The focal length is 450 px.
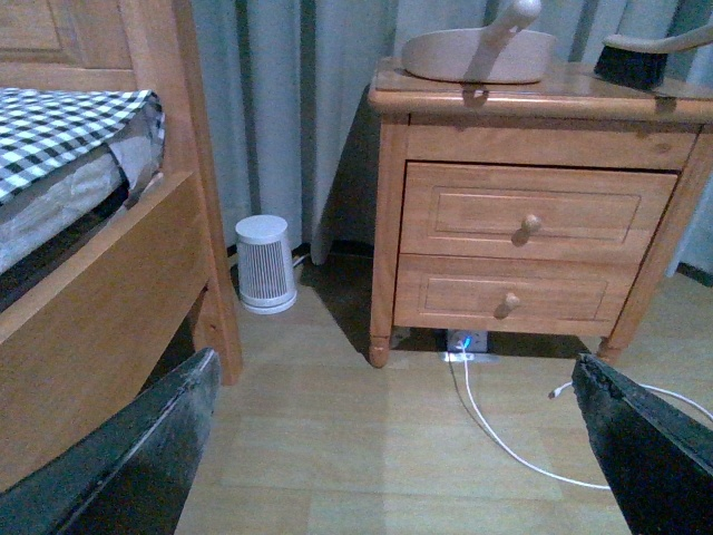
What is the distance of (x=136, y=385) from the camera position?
0.46 m

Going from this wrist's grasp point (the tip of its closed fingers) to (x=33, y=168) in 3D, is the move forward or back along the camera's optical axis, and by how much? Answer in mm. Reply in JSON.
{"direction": "forward", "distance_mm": 240}

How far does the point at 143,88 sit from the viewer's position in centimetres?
51.3

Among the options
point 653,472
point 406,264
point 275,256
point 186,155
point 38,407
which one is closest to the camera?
point 653,472

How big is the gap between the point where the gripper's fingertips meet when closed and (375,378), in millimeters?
740

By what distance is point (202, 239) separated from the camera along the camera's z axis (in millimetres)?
619

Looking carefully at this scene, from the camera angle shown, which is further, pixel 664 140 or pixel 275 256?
pixel 275 256

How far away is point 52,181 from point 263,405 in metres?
0.51

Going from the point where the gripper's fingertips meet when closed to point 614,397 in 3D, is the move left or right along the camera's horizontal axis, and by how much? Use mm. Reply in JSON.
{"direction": "right", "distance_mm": 42}

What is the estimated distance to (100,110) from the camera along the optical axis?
1.461ft

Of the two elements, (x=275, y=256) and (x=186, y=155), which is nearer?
(x=186, y=155)

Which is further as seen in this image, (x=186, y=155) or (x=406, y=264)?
(x=406, y=264)

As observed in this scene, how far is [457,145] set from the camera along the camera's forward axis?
603mm

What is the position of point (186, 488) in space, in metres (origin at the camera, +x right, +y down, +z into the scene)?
(-0.033, 0.042, 0.086)

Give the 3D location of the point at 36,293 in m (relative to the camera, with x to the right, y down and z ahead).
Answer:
(-0.240, 0.015, 0.331)

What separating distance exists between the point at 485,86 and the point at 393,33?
35.2cm

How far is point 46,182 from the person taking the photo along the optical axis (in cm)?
35.6

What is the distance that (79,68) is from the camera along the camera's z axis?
0.51 m

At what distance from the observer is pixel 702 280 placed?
3.576 feet

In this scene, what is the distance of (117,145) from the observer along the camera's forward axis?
1.464ft

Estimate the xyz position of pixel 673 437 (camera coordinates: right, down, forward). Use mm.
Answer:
(54, 28, 74)

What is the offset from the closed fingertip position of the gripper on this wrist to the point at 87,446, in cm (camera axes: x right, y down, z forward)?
(-5.1, 0.6, -3.2)

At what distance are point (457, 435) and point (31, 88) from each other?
2.470 ft

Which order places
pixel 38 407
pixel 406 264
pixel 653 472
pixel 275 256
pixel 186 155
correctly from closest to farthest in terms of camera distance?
pixel 653 472
pixel 38 407
pixel 186 155
pixel 406 264
pixel 275 256

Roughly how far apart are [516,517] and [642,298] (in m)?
0.39

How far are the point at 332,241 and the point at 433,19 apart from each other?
522 mm

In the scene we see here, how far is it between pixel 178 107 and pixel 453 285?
1.564 feet
